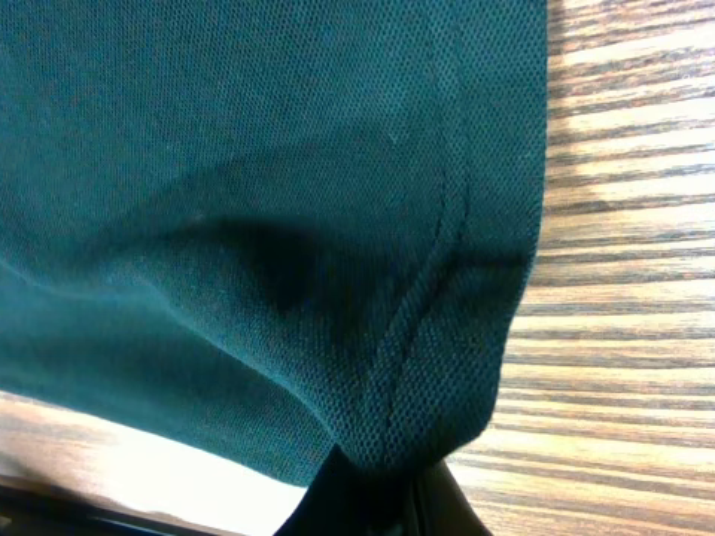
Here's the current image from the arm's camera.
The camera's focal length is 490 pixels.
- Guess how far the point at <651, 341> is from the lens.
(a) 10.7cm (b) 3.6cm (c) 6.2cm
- (a)
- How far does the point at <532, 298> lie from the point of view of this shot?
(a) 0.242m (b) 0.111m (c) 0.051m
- (b)
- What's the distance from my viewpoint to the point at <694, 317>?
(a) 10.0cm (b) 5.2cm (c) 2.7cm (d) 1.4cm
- (a)
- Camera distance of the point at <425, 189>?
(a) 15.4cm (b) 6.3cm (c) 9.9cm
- (c)
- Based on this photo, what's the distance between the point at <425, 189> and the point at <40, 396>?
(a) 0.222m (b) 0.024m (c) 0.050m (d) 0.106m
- (a)
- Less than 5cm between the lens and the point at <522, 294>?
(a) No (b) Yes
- (a)
